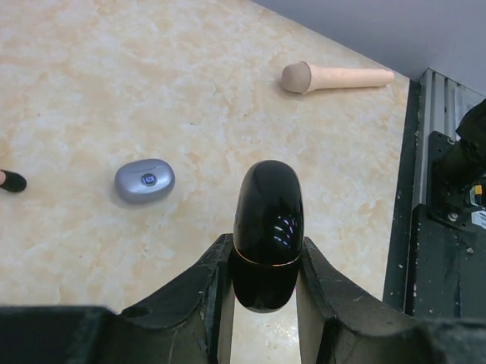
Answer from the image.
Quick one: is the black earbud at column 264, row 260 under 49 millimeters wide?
Yes

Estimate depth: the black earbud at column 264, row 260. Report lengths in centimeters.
11.0 centimeters

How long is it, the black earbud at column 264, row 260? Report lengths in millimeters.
54 millimeters

